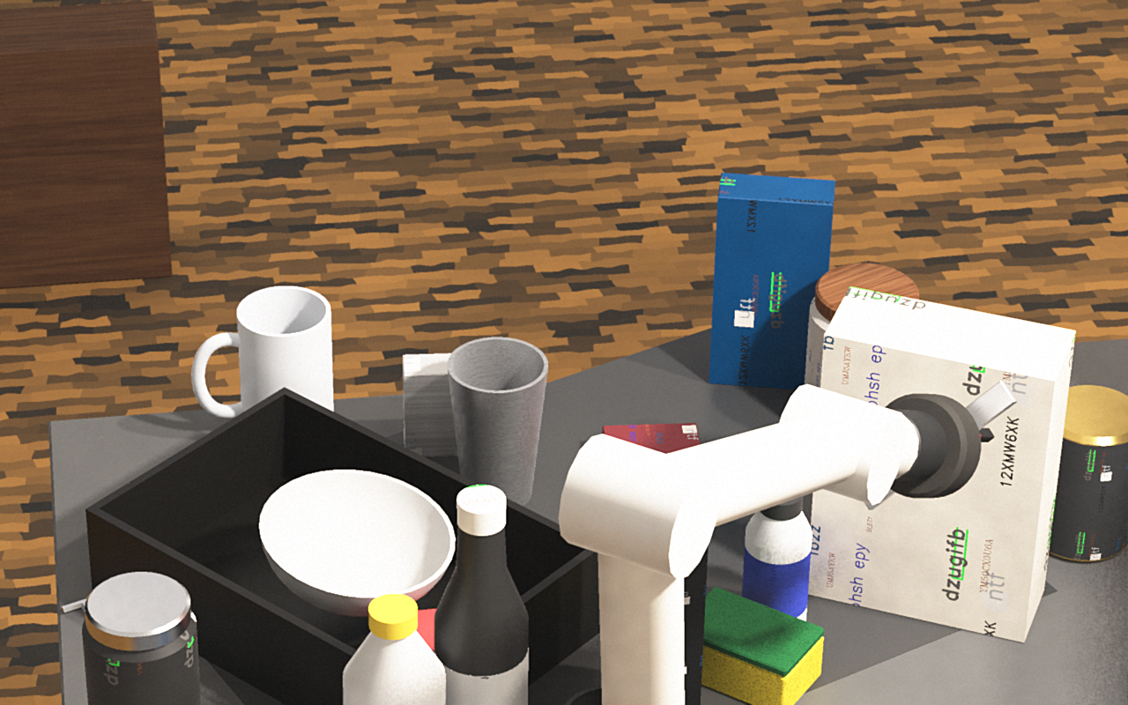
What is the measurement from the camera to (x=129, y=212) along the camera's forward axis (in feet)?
12.874

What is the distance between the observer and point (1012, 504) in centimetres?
220.6

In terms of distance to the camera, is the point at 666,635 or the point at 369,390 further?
the point at 369,390

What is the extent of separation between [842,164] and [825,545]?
2.011 m

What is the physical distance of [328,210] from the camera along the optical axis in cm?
412.7

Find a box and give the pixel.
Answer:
(767, 277)

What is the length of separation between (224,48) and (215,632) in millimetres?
2365

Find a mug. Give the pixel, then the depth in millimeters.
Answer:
(274, 350), 2385 millimeters

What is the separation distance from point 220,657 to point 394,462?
201 millimetres

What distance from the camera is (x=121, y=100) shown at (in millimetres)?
3839

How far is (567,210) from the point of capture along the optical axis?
413.6 cm

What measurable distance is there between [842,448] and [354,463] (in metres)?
0.586

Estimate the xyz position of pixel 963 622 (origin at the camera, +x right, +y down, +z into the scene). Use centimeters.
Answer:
(28.0, 18.9, 227.2)

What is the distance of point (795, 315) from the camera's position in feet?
8.158

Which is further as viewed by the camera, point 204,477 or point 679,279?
point 679,279

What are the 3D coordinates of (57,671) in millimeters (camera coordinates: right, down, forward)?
(-522, 328, 3346)

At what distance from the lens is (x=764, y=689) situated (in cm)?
218.8

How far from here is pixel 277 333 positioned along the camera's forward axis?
8.052 ft

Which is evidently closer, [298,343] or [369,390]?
[298,343]
